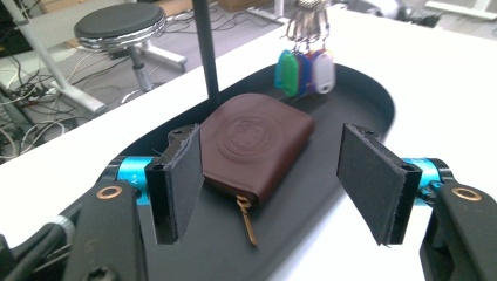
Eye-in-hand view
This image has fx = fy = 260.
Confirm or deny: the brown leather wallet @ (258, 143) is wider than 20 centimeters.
no

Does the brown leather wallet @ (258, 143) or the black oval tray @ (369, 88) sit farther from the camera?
the black oval tray

